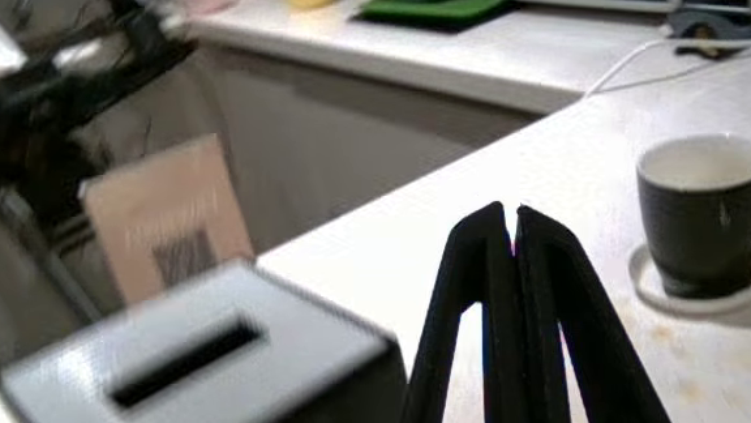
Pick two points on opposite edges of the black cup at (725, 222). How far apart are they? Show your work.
True size ~ 11.3 cm
Edge pixels: (719, 135), (731, 294)
Size in pixels = sqrt((731 - 719)**2 + (294 - 135)**2) = 159 px
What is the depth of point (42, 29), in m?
2.181
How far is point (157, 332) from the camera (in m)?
0.385
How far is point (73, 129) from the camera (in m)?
1.480
